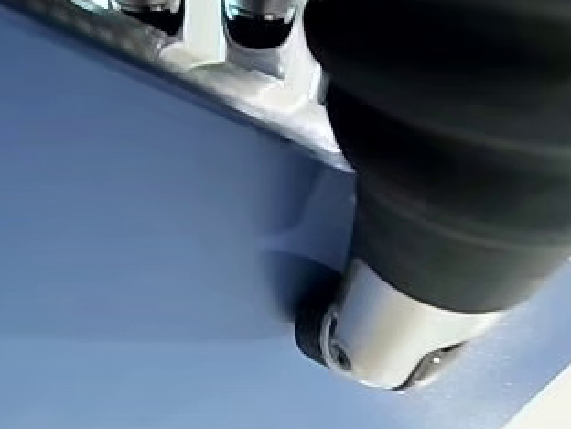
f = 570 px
Q1. distance the surface at [511, 195] and the surface at [559, 275]
In millimetres, please.
A1. 108 mm.

Q2. From this vantage point, how far off is the surface at [238, 90] in millimetres?
A2. 103 mm.

Q3. The surface at [511, 195] vs the surface at [229, 99]: is the first one nearer the camera?
A3. Yes.

Q4. Who's farther from the camera here, the surface at [473, 411] or the surface at [229, 407]?
A4. The surface at [473, 411].

Q5. How far is the surface at [229, 99] located from the surface at [229, 407] in millimetres?
A5. 80 mm.

